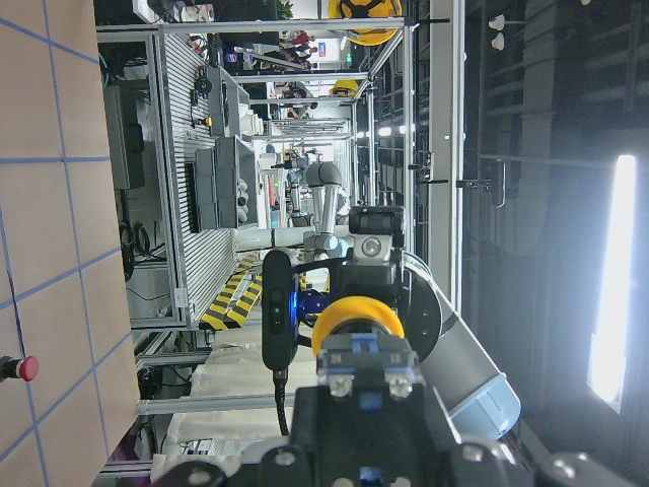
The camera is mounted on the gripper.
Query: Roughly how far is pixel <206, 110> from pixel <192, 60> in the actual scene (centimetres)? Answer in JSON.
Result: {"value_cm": 24.7}
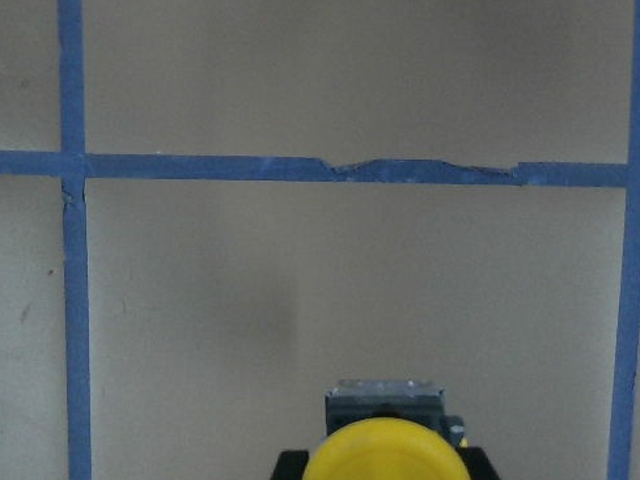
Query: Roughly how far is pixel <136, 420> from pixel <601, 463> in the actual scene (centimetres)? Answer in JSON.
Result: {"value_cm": 21.0}
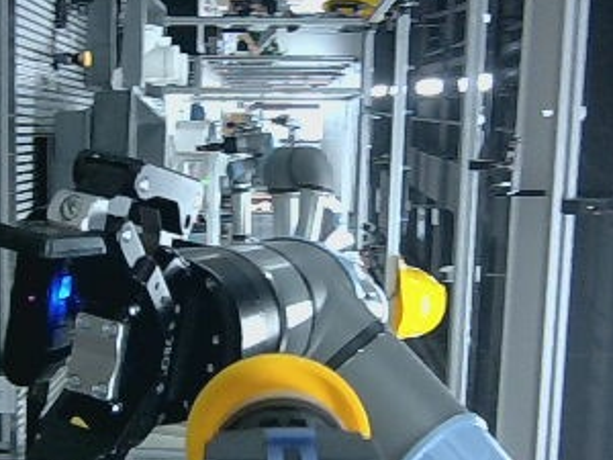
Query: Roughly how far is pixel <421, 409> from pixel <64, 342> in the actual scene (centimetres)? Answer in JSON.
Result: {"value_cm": 19.8}
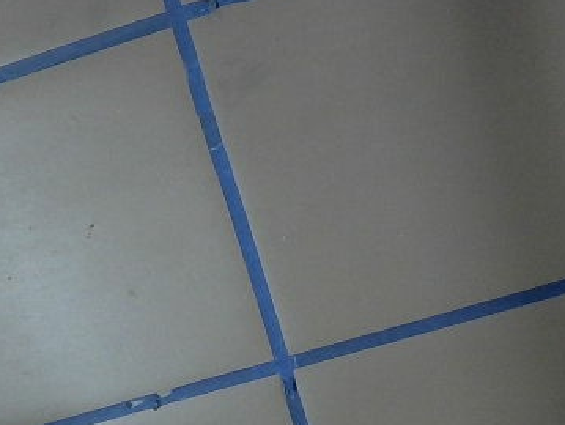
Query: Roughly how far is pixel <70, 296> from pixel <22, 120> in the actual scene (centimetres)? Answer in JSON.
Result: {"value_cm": 12.2}
